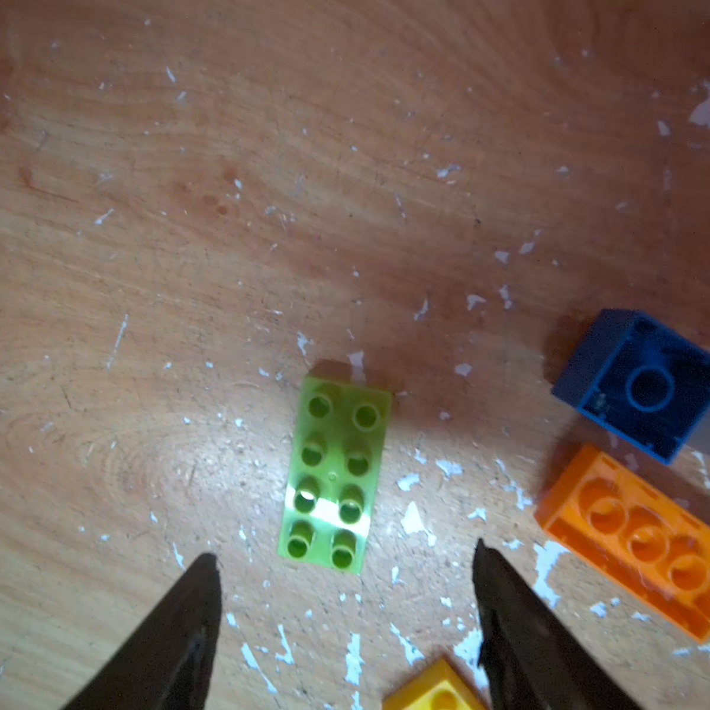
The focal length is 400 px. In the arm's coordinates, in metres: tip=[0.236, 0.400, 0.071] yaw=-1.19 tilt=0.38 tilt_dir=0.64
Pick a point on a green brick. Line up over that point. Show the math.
Green brick: at (342, 415)
Going straight down, the gripper lands at: (363, 488)
Error right in the image ≈ -0.008 m
Error up in the image ≈ 0.024 m
Image right, in the arm's axes = (cos(yaw), sin(yaw)) = (cos(-1.19), sin(-1.19)) = (0.372, -0.928)
Image up, in the arm's axes = (-sin(yaw), cos(yaw)) = (0.928, 0.372)
Move = error right × image right + error up × image up = -0.008 × (0.372, -0.928) + 0.024 × (0.928, 0.372) = (0.019, 0.016) m
Target = tip + move = (0.236, 0.400) + (0.019, 0.016) = (0.255, 0.416) m
Length of the move = √(0.019² + 0.016²) = 0.025 m
Lined up already (within 0.02 m)? 0.025 ≥ 0.02, so no
